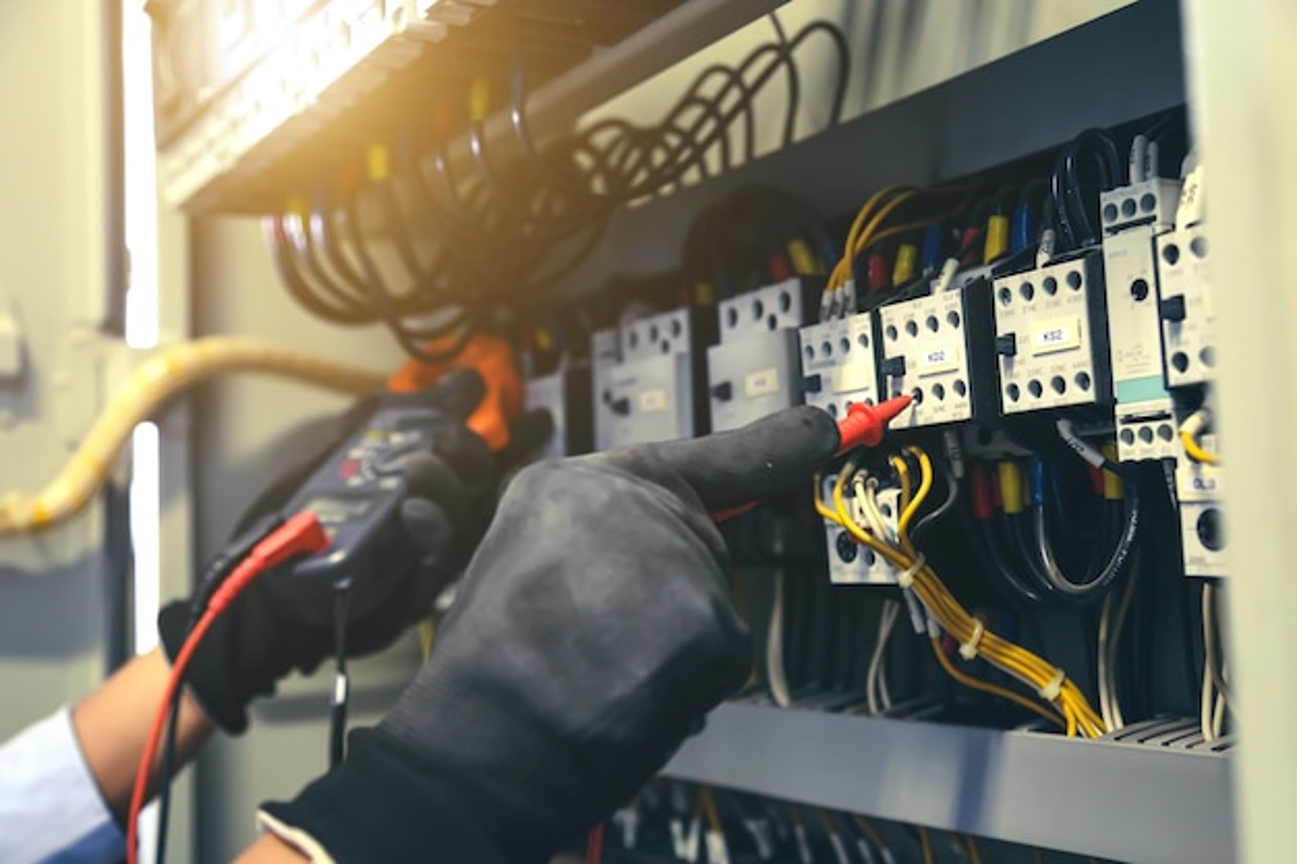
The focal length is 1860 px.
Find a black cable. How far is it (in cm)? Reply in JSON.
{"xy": [340, 672], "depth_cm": 92.6}
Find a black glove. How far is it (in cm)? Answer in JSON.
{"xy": [407, 583], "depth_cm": 101.6}
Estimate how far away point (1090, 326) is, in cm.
75.0
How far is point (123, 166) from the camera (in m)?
1.148
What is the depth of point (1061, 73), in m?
0.845
